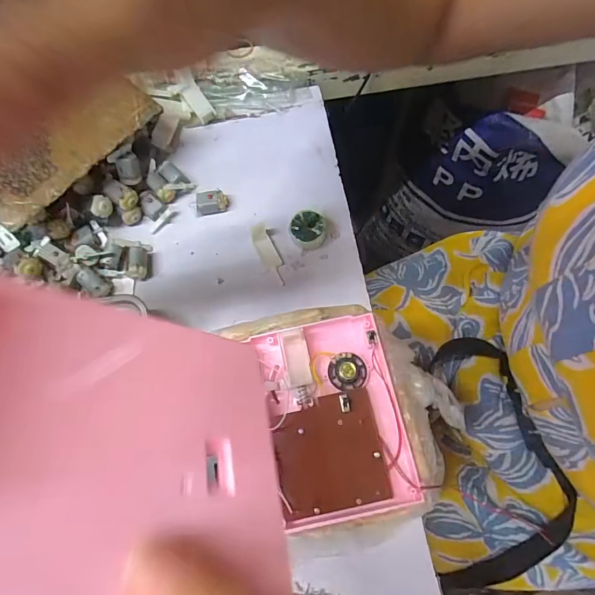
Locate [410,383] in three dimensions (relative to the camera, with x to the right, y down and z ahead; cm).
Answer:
(8.4, 6.4, 28.7)

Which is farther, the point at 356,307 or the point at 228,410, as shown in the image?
the point at 356,307

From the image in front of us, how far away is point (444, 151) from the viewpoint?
0.663 meters

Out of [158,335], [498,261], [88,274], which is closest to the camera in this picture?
[158,335]

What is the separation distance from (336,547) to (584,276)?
8.86 inches

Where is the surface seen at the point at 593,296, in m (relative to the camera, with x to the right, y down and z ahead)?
(0.149, -0.001, 0.194)

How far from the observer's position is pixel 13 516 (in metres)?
0.087

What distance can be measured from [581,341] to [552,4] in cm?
18.2

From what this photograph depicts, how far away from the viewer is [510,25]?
0.223 meters

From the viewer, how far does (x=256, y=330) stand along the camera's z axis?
0.291m

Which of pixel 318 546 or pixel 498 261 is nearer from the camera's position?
pixel 318 546

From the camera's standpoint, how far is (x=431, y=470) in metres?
0.265

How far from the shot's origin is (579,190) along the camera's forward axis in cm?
20.6

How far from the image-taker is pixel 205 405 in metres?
0.141

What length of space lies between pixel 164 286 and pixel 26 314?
0.787 feet

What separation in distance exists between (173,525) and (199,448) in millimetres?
26

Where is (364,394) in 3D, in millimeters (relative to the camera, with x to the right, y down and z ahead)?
(48, 70, 278)

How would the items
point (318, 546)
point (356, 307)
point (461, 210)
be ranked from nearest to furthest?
1. point (318, 546)
2. point (356, 307)
3. point (461, 210)

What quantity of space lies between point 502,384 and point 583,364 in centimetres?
14.8

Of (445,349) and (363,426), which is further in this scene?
(445,349)

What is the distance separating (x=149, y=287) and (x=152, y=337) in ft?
0.742

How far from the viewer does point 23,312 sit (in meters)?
0.116

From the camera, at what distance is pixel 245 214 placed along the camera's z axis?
1.234ft
